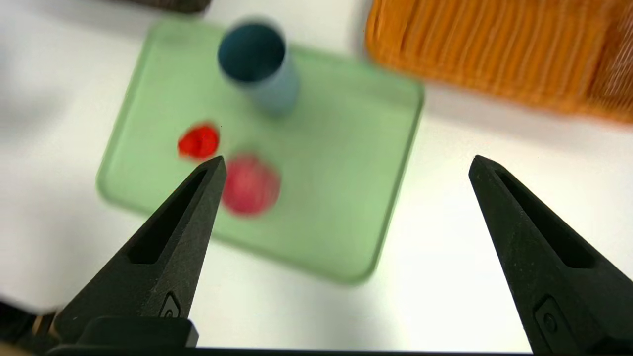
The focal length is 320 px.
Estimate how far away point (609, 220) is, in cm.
36.3
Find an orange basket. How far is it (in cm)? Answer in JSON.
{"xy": [539, 52], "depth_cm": 37.8}
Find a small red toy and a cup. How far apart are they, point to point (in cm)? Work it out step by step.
Small red toy: at (199, 144), depth: about 39.4 cm
Cup: at (253, 53), depth: about 36.6 cm
Difference in the image plane: about 12.4 cm
Depth difference = 39.4 - 36.6 = 2.8 cm
Straight-line distance = sqrt(difference in the image plane^2 + depth difference^2) = sqrt(12.4^2 + 2.8^2) = 12.7 cm
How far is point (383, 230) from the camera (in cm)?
38.7
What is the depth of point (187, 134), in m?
0.403
